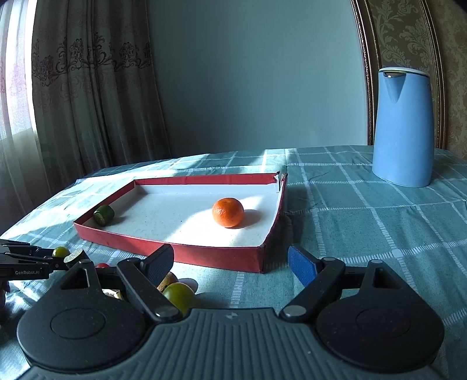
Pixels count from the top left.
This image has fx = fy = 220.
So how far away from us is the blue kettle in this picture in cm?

Roughly 30.1 cm from the viewpoint.

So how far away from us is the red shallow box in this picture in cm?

Roughly 36.6 cm from the viewpoint.

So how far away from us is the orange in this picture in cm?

Roughly 28.4 cm from the viewpoint.

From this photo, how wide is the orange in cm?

It measures about 4.2 cm.

